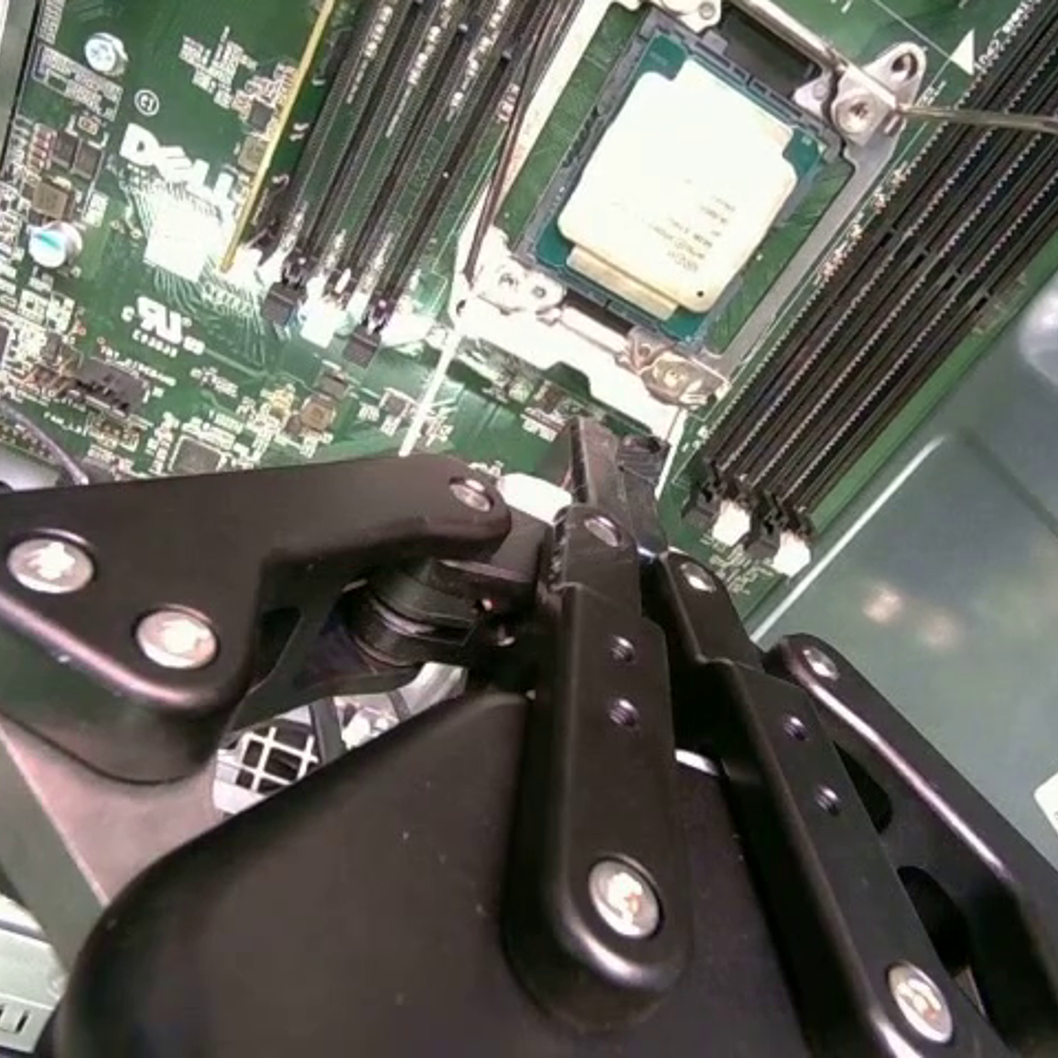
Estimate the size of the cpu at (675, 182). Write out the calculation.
Physical span ≈ 4.2 cm
Edge pixels: (602, 137), (763, 237)
Span in pixels = √((763 - 602)² + (237 - 137)²) = 190 px
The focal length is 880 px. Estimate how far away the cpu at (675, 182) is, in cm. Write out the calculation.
Depth = focal length × physical span / span in pixels = 880 × 4.2 / 190 = 19.5 cm
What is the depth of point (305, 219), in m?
0.20
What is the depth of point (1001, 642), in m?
0.18
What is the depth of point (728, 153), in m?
0.19
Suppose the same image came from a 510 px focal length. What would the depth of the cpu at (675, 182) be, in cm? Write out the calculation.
Depth = focal length × physical span / span in pixels = 510 × 4.2 / 190 = 11.3 cm
